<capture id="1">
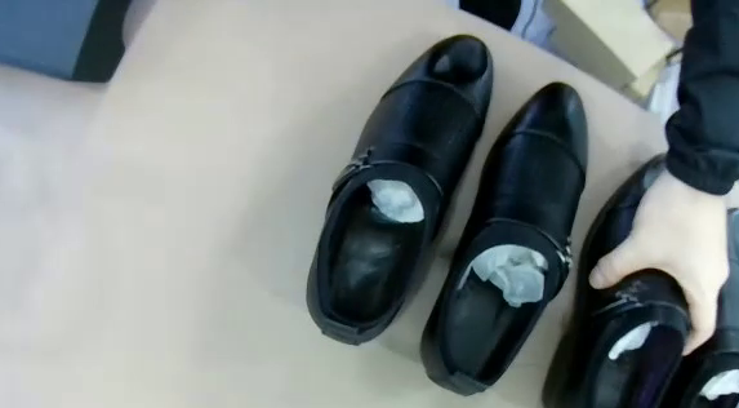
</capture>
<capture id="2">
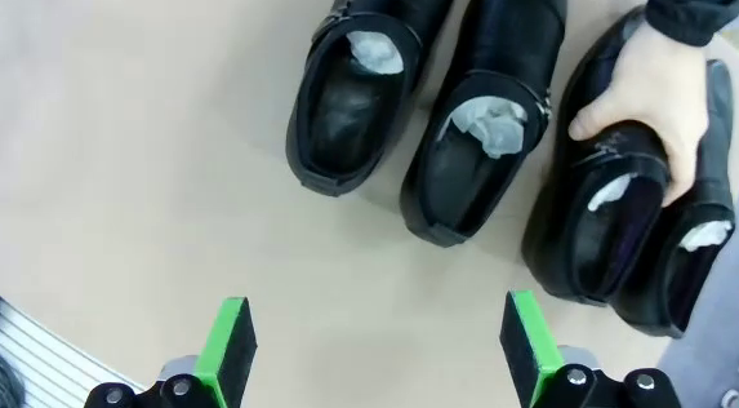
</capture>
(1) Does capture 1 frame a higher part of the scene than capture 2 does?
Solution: Yes
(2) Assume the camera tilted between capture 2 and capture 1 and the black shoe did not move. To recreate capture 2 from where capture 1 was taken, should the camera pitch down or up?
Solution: Down
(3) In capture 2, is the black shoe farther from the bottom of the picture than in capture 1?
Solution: Yes
